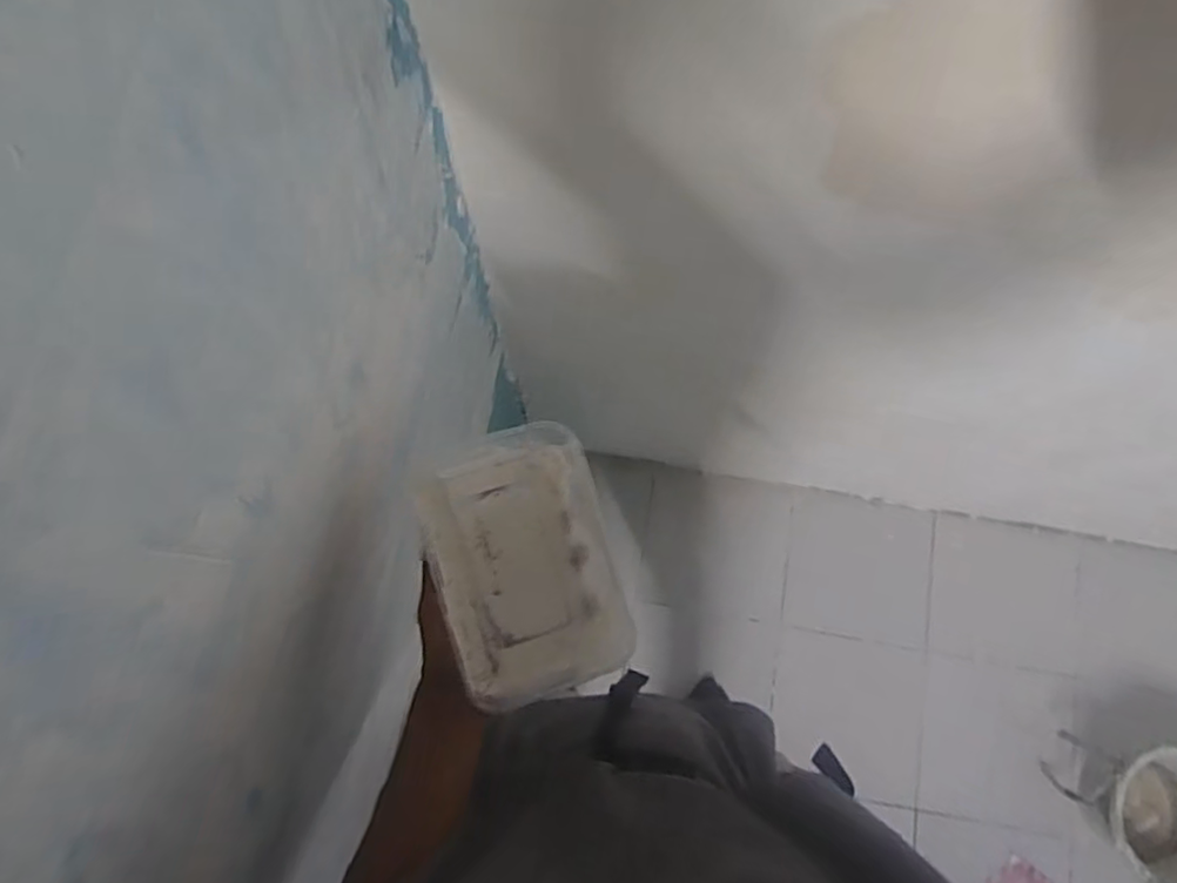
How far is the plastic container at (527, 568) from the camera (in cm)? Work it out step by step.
Endpoints: (487, 434), (566, 691)
Physical span ≈ 18.9 cm
Apparent span = √((566 − 487)² + (691 − 434)²) = 269 px
Focal length ≈ 760 px
Depth = focal length × physical span ÷ apparent span = 760 × 18.9 ÷ 269 = 53.4 cm
